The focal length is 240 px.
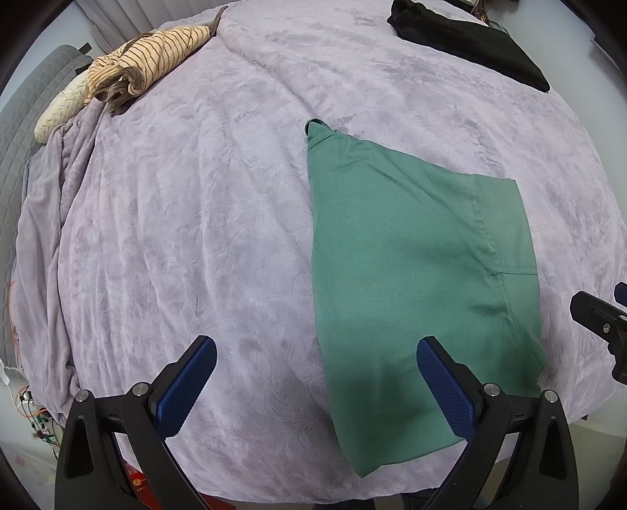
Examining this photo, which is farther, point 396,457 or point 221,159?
point 221,159

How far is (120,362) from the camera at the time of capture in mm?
254

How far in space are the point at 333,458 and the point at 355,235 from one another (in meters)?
0.223

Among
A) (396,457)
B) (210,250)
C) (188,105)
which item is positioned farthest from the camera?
(188,105)

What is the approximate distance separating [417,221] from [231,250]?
7.85 inches

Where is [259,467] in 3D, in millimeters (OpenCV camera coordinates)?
(-59, 219, 185)

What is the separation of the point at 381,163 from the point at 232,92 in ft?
1.116

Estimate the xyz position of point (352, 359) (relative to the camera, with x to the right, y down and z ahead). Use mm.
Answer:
(32, 80, 191)

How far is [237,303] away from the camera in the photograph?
0.243 meters

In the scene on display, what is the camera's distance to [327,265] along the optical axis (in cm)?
21.6

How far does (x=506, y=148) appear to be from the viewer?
26.7 cm

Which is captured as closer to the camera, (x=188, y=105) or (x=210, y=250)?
(x=210, y=250)

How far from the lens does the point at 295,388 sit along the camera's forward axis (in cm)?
20.8

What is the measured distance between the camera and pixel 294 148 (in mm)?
296

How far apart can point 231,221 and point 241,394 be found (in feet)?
0.649

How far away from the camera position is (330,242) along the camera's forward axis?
0.717 feet

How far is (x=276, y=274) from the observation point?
0.247m

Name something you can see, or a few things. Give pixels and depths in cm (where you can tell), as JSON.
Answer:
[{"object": "green garment", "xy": [415, 274], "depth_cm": 20.0}, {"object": "striped beige garment", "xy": [144, 59]}, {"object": "cream pillow", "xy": [58, 110]}, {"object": "lilac bedspread", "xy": [195, 219], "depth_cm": 29.7}, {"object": "folded black garment", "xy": [470, 39]}]
